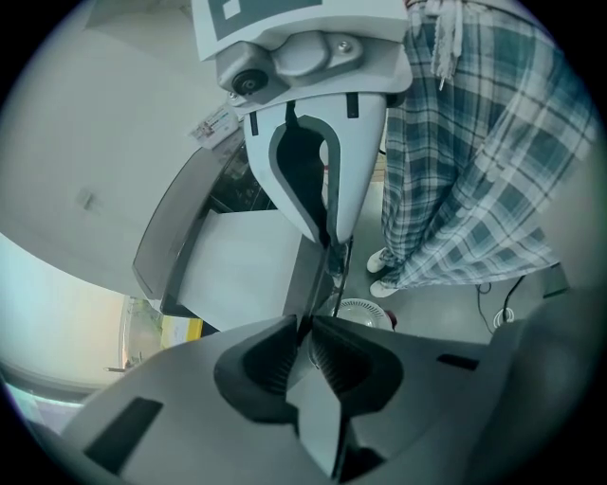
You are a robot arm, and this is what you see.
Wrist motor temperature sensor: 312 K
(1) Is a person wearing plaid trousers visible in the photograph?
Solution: Yes, a person wearing plaid trousers is visible.
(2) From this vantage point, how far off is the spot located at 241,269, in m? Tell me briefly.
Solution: 0.174 metres.
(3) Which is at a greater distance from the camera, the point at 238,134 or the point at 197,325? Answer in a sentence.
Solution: The point at 197,325 is the more distant one.
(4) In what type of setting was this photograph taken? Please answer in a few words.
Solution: Indoors, in a room
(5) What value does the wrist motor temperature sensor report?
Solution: The wrist motor temperature sensor reports 312 K.
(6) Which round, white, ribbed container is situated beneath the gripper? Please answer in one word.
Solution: Basket
